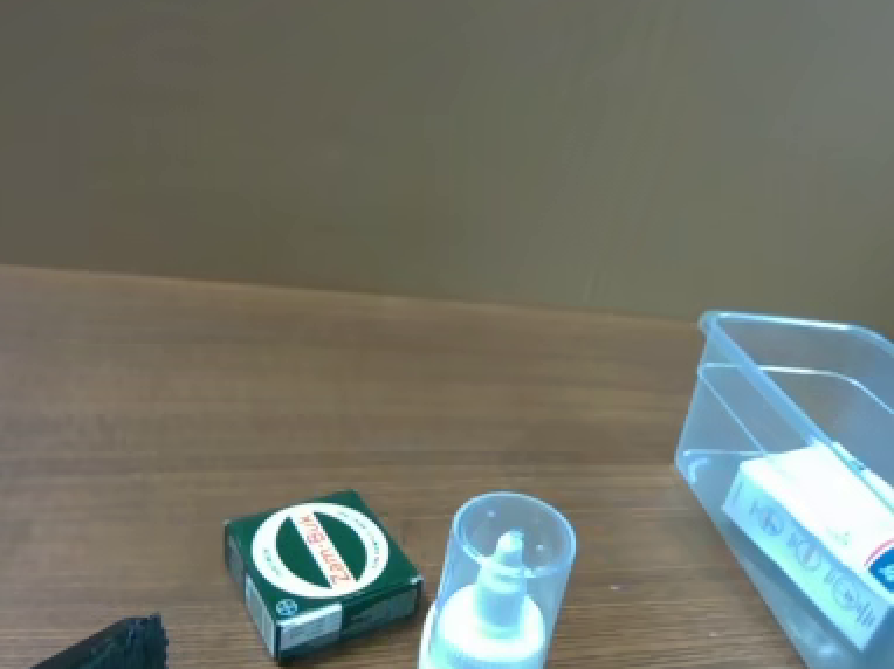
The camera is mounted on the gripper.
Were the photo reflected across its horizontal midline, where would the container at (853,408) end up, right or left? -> Right
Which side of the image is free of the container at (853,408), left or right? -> Left
